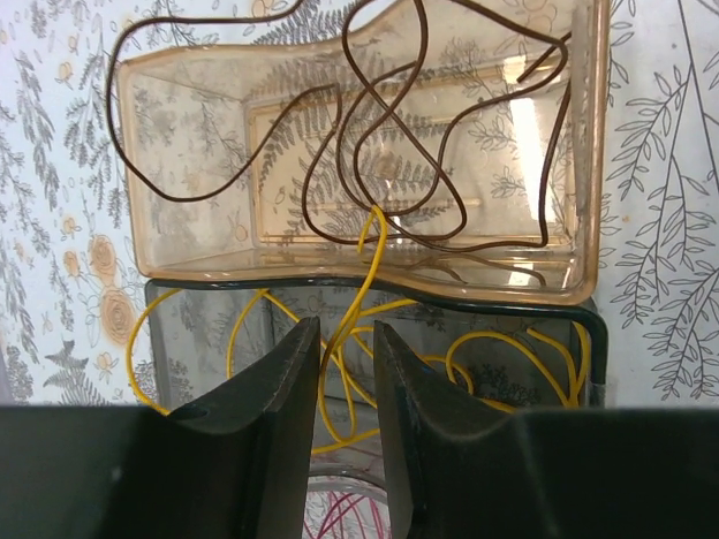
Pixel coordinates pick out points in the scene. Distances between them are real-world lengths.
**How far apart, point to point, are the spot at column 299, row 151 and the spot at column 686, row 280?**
Roughly 15.9 centimeters in a straight line.

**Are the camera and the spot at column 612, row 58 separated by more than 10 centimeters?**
Yep

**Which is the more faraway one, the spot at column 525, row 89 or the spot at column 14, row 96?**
That's the spot at column 14, row 96.

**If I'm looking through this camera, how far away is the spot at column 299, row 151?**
20.9 centimeters.

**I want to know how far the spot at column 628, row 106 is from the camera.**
Depth: 14.9 centimeters.

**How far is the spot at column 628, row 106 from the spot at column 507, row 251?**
6.1 centimeters

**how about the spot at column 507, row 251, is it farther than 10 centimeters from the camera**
Yep

